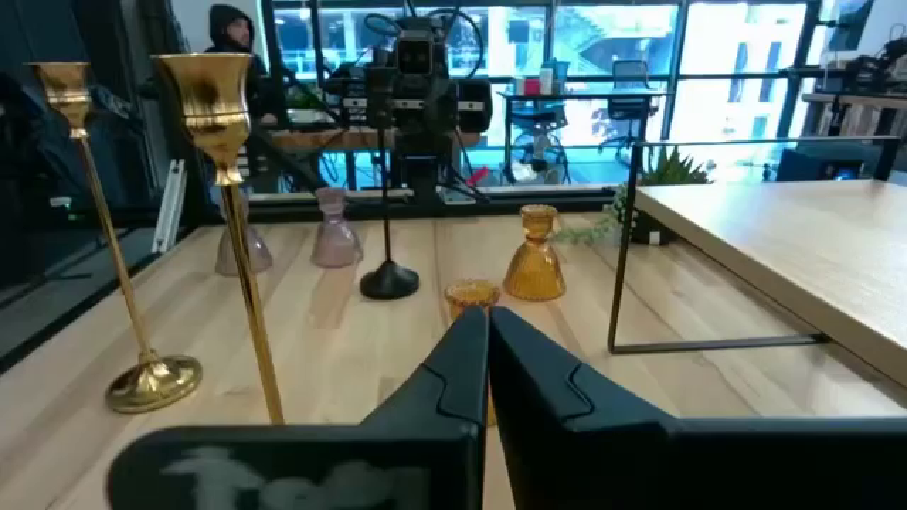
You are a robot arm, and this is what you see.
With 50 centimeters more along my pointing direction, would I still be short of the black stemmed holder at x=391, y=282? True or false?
False

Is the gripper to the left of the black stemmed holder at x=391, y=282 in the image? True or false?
False

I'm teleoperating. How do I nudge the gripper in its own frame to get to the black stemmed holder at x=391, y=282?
7.6 centimeters to the left; 15.4 centimeters down; 36.5 centimeters forward

